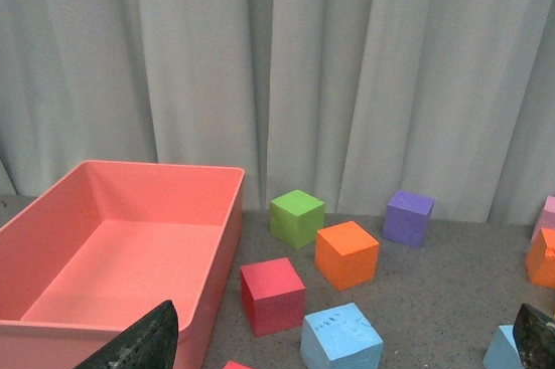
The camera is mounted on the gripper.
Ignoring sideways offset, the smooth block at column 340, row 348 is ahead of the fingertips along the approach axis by 0.20 meters.
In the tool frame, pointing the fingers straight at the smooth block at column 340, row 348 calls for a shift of 0.02 meters right and 0.21 meters down.
